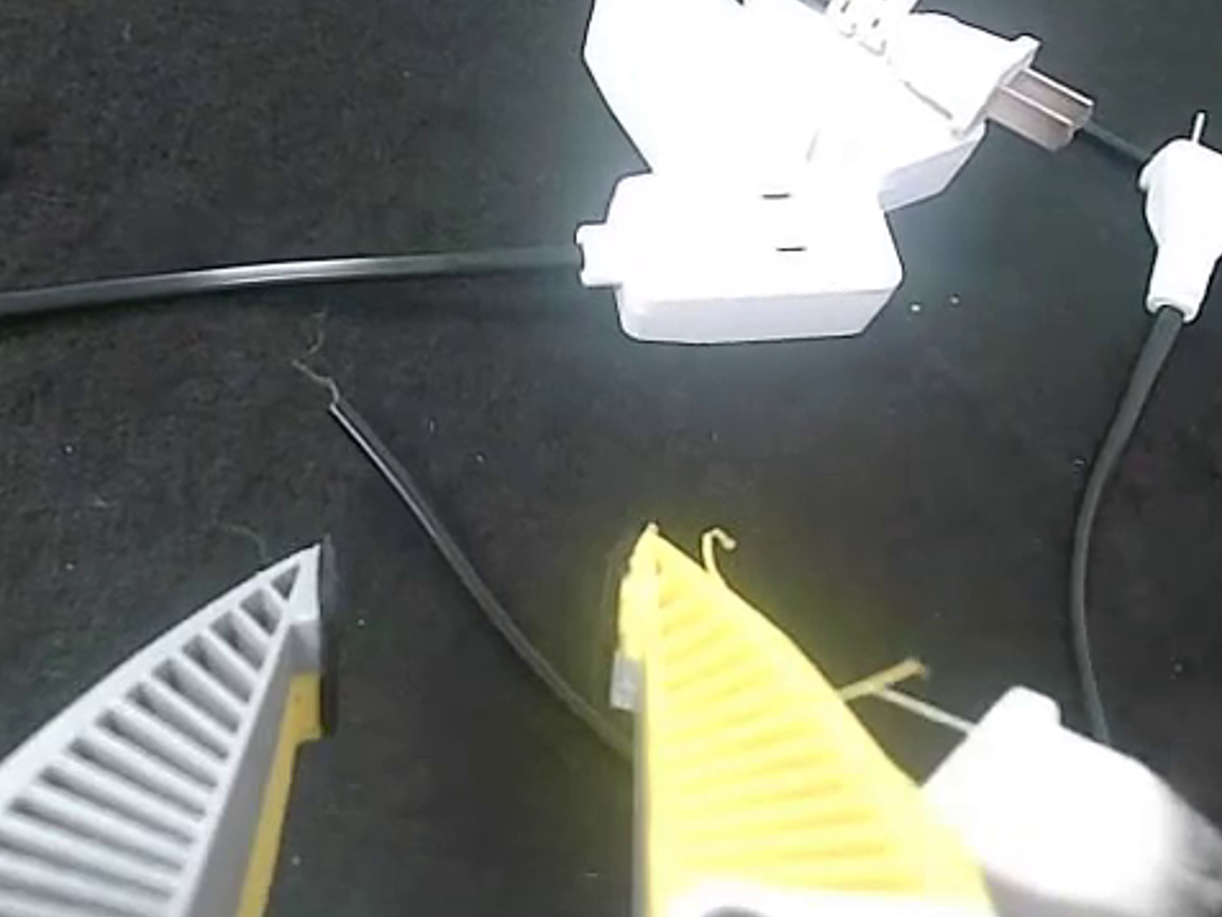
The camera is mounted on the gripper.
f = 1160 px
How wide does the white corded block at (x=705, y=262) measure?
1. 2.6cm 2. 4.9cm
1
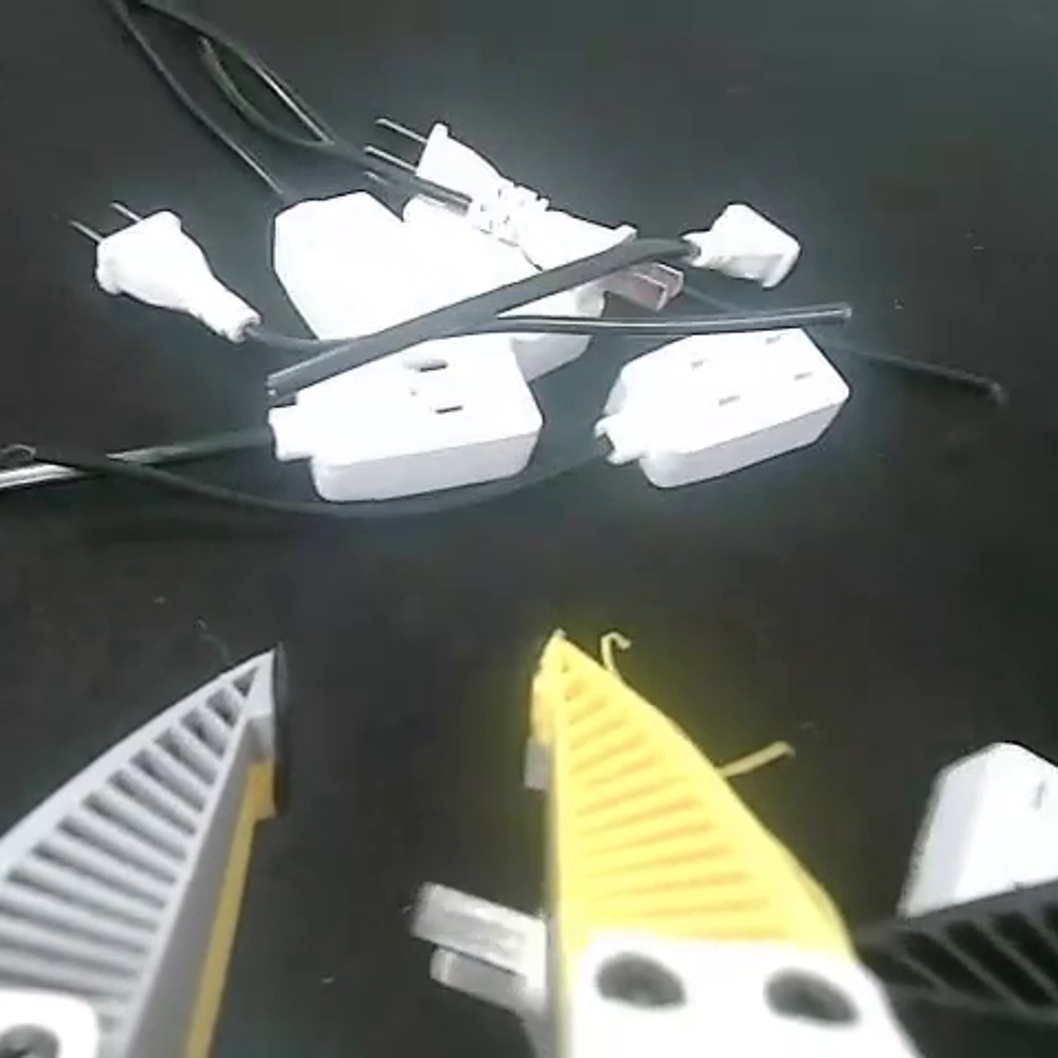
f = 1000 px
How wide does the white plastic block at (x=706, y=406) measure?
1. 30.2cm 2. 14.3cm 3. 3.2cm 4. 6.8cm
3
